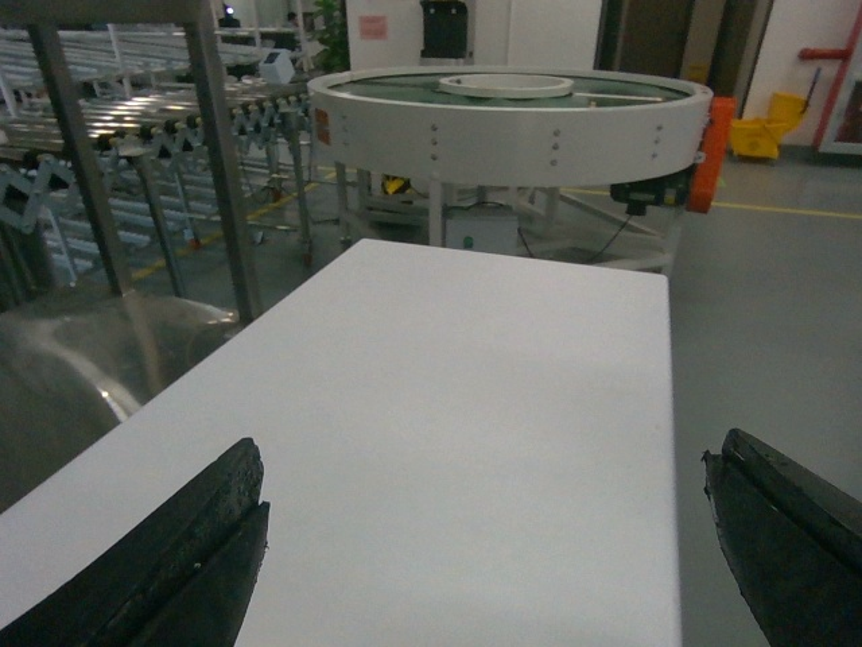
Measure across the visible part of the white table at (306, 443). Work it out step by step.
Actual size ≈ 51.9 cm
Edge pixels: (96, 443), (674, 443)
Apparent size = 674 − 96 = 578 px
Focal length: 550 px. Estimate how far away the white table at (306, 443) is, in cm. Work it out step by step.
Depth = focal length × actual size / apparent size = 550 × 51.9 / 578 = 49.4 cm
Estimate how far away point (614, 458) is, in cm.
47.2
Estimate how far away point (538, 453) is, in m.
0.479
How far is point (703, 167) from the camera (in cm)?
211.3
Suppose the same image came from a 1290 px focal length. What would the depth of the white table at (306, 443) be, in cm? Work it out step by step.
Depth = focal length × actual size / apparent size = 1290 × 51.9 / 578 = 115.8 cm
